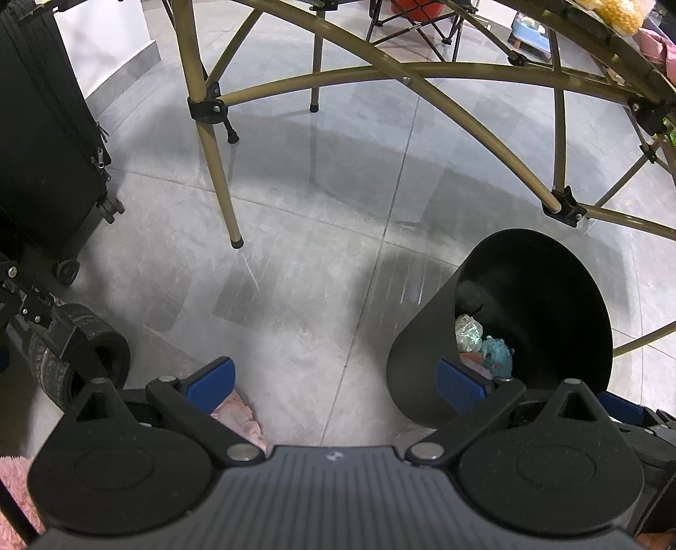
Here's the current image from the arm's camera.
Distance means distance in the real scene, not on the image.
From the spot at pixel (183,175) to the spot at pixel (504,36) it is 180.0 cm.
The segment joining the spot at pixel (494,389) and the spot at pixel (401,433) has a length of 41.9 cm.
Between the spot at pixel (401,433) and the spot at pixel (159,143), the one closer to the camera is the spot at pixel (401,433).
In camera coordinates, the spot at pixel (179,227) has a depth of 56.4 cm.
